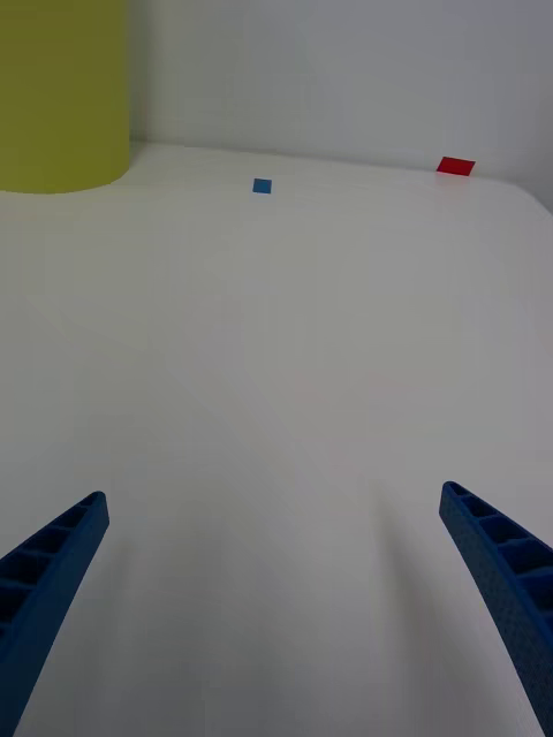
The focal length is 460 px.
Work out how far the point at (263, 115) is from the camera's viewpoint. Use a full sentence. Looking through the camera, the point at (263, 115) is about 0.525 m away.
How far is the point at (29, 311) from me, looking through this camera? Use a full sentence. The distance between the lens and the point at (29, 311) is 0.285 m.
Estimate how far from the lens the point at (68, 191) is. Use a full sentence. In this image, the depth of the point at (68, 191) is roughly 0.416 m.
